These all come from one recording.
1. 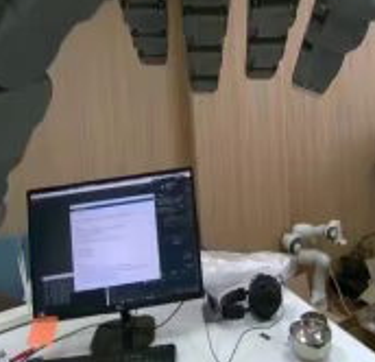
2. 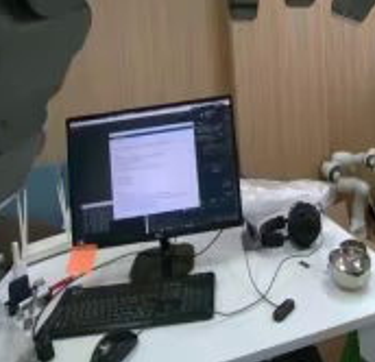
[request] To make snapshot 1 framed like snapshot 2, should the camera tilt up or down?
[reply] Down
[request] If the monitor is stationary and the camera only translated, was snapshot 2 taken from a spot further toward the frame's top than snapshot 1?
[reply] No
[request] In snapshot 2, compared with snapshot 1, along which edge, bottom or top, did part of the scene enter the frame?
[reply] Bottom
